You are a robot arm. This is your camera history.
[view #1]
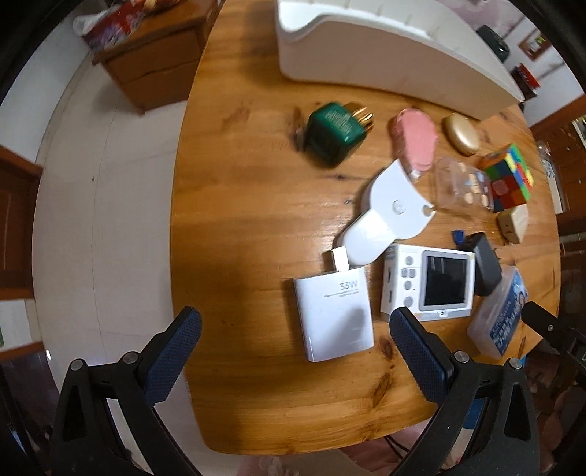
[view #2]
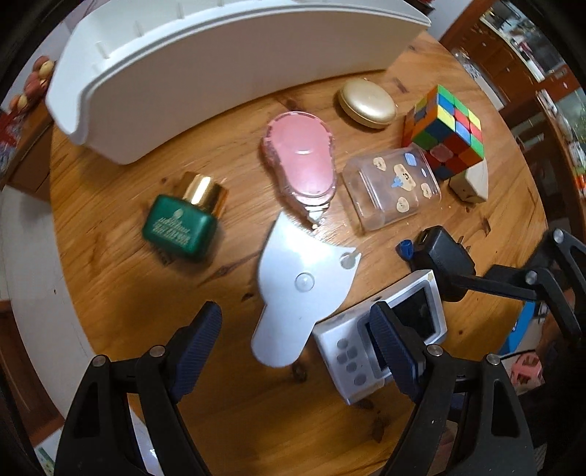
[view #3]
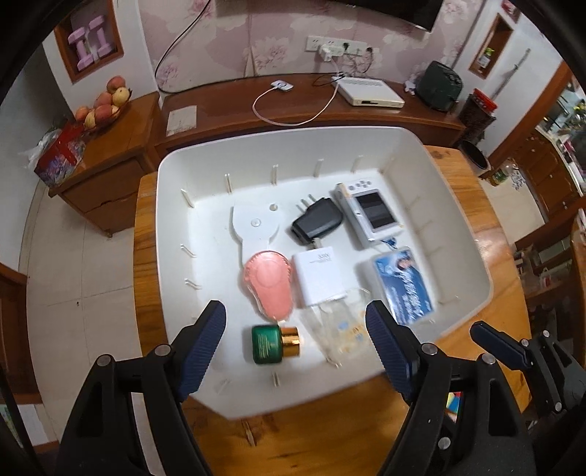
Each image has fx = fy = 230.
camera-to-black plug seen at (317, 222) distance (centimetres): 24.7
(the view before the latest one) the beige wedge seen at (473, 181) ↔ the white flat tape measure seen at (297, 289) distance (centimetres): 17.9
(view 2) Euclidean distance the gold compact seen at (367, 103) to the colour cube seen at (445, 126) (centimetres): 6.4
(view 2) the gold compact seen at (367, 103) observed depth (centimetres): 14.7
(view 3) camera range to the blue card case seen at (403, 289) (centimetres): 21.6
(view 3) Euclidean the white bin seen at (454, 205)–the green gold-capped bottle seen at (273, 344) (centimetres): 24.5
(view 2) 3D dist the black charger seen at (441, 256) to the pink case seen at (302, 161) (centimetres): 11.4
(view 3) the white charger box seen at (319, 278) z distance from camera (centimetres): 21.9
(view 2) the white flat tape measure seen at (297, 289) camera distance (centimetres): 12.0
